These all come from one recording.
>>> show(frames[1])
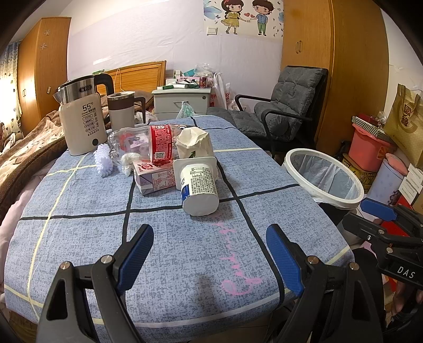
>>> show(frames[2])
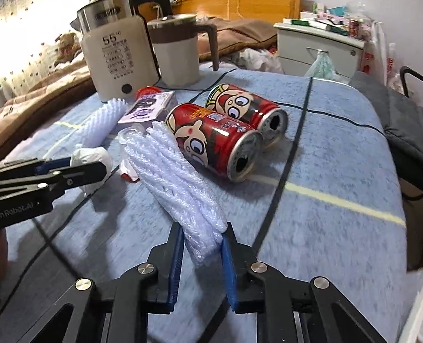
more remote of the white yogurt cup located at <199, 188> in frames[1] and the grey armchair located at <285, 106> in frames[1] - the grey armchair
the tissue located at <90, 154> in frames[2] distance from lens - 167 millimetres
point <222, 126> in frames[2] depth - 161 millimetres
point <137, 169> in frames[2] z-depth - 142 millimetres
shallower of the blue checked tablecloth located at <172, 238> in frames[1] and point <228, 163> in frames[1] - the blue checked tablecloth located at <172, 238> in frames[1]
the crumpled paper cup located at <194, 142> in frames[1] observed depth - 222 millimetres
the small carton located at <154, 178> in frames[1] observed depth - 237 millimetres
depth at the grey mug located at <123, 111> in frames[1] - 391 millimetres
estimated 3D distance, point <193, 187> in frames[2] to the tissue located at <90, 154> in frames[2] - 109 millimetres
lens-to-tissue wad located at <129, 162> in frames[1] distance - 270 millimetres
